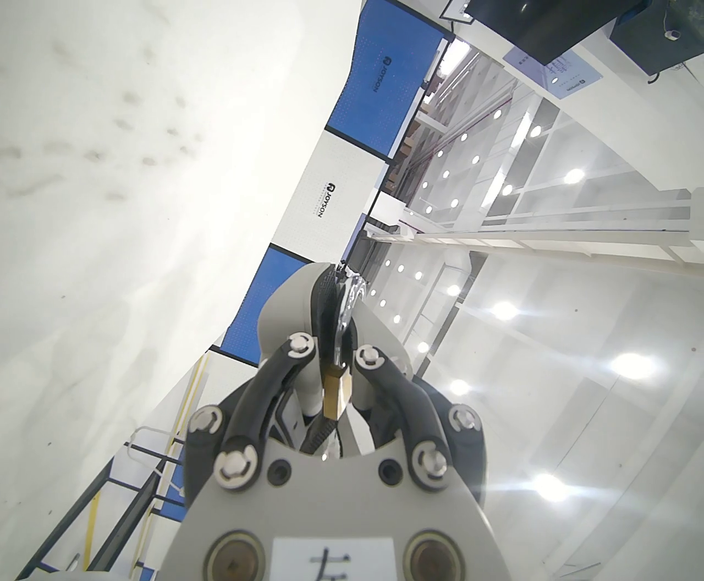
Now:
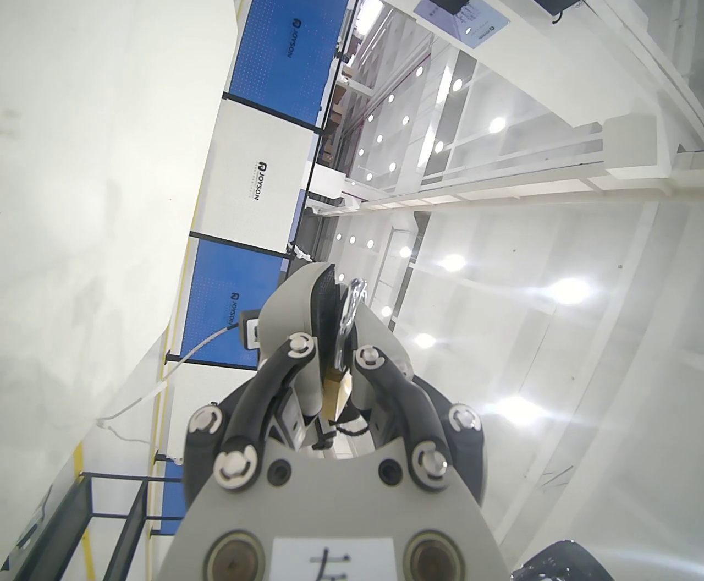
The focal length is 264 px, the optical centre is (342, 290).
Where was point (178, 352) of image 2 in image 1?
[218, 344]
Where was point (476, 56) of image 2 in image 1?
[560, 106]
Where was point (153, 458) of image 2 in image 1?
[173, 439]
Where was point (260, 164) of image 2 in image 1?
[330, 185]
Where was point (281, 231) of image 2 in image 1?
[336, 249]
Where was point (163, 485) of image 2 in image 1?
[174, 467]
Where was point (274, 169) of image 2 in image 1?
[341, 191]
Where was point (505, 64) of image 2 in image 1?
[591, 117]
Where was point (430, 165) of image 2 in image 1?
[495, 207]
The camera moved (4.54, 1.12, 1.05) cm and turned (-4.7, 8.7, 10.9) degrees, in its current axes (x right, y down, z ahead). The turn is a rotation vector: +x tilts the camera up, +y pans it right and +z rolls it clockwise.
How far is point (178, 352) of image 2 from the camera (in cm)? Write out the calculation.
Same point in image 1: (218, 344)
Lens distortion: small
Corrected for the turn = (218, 344) rotated by (4.7, -8.7, -10.9) degrees = (180, 353)
Shift in x = 180 − 178 = 2 px, too small to triangulate
Depth ≈ 309.0 cm
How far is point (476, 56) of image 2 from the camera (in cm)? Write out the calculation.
Same point in image 1: (560, 106)
Lens distortion: too large to triangulate
Depth ≈ 286.8 cm
